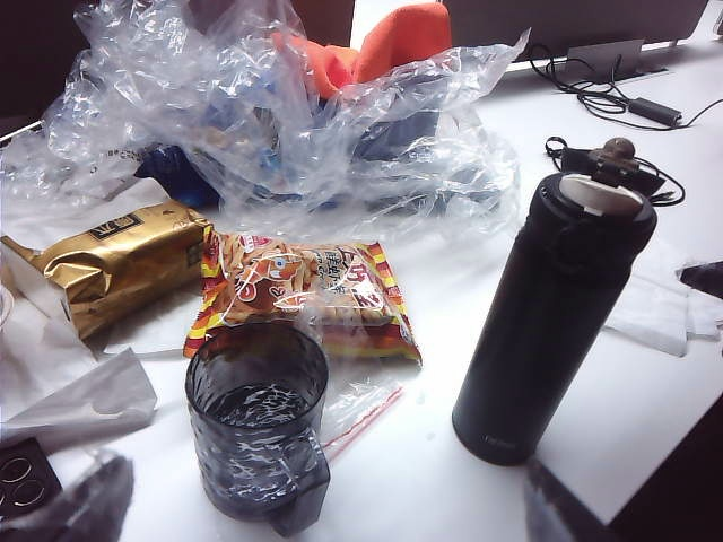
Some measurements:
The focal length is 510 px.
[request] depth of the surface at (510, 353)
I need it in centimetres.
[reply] 30.4 centimetres
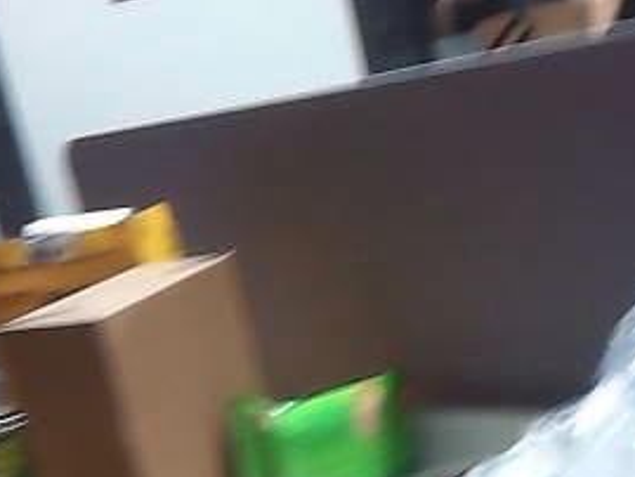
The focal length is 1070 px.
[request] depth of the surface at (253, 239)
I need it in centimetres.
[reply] 102.9 centimetres
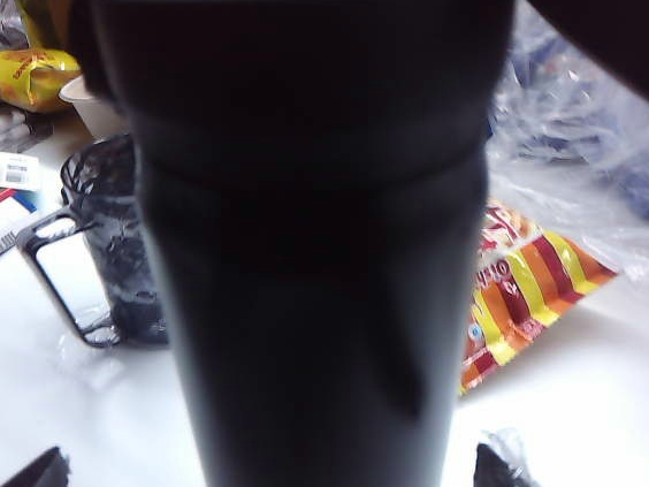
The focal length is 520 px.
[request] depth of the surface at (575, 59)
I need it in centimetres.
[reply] 31.7 centimetres
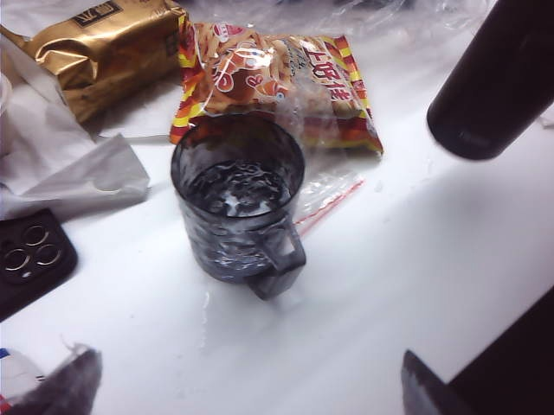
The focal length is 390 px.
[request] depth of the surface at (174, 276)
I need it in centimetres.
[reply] 28.4 centimetres
